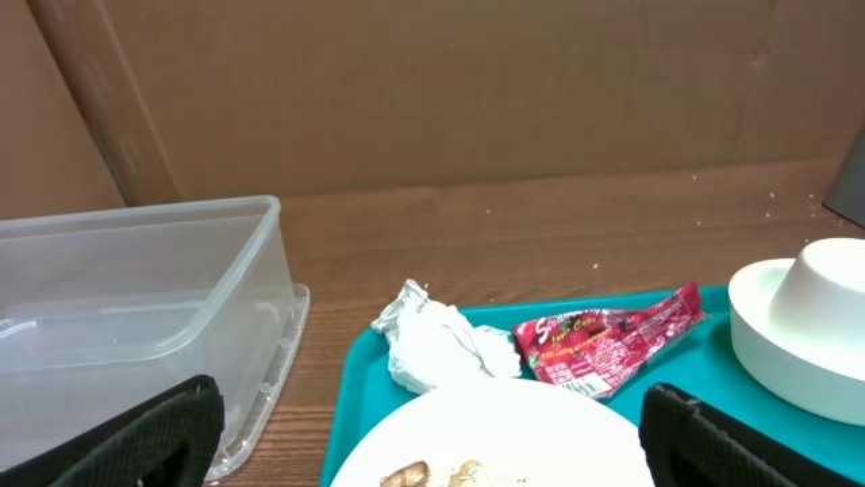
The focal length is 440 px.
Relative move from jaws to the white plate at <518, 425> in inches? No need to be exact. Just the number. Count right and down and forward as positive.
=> [2, 5, 4]
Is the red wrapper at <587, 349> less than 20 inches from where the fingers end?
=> Yes.
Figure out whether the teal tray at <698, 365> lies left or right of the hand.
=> right
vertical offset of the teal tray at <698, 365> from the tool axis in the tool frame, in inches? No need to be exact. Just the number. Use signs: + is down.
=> 5
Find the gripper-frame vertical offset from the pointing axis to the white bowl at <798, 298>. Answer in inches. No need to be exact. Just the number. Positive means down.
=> 3
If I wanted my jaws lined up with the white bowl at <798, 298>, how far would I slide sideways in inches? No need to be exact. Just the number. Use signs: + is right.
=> 8
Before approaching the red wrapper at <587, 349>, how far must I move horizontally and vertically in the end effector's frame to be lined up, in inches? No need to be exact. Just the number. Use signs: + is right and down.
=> [4, 5]
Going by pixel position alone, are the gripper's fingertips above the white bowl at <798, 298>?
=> No.
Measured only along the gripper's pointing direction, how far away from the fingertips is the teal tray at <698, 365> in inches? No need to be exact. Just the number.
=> 6
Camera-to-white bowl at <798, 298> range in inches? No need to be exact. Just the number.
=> 10
